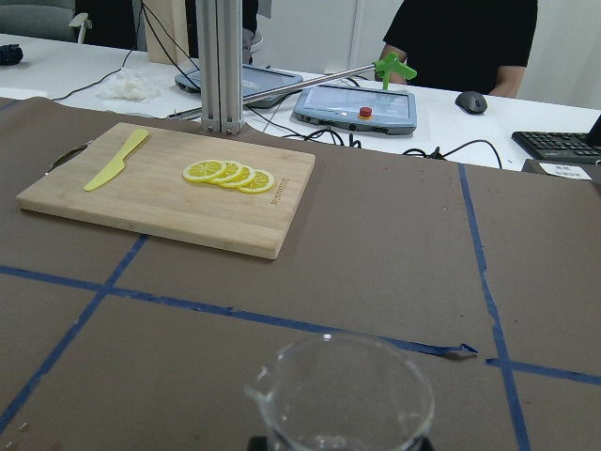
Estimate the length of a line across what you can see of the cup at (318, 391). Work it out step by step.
Actual size ≈ 15.4 cm
Edge pixels: (245, 391), (432, 391)
Size in the image = 432 - 245 = 187 px
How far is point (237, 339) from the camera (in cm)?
40.2
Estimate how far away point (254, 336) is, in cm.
40.7
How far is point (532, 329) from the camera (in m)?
0.439
